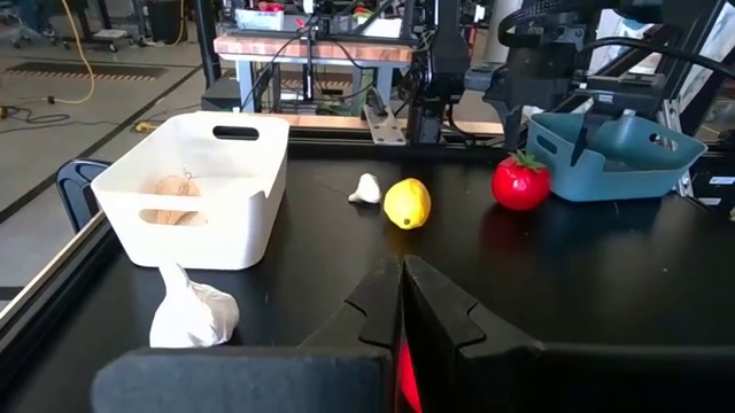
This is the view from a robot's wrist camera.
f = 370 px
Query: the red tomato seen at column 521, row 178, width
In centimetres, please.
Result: 6.7 centimetres
